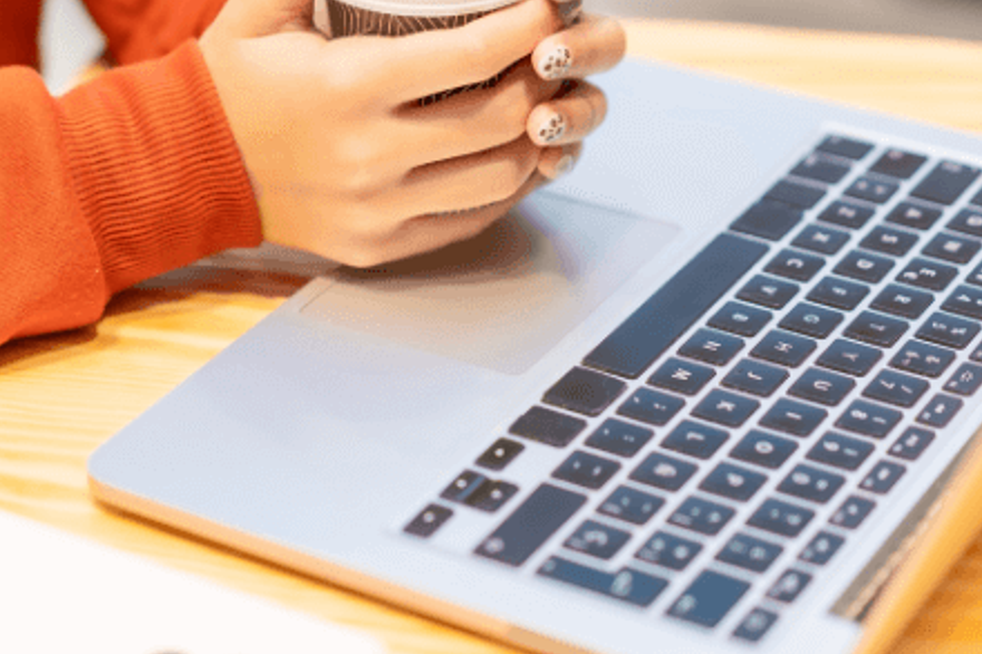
Operator: Give the depth of the point at (61,103) relative to the camera. Answer in inches. Digits only.
Robot: 34.0
Operator: Is distance camera to the ribbed cuff smaller than 20 inches? Yes or no?
Robot: No.
Operator: Can you tell how far the laptop key at (675,306) is from the camera, in inches? Digits only.
Robot: 32.8
Operator: Estimate, in the real 3D scene, the distance from the laptop keyboard at (780,385) to the laptop key at (675,306). Answer in inches. Digits only.
Robot: 2.4
Operator: What's the depth of the laptop keyboard in this frame, in inches? Digits only.
Robot: 31.0
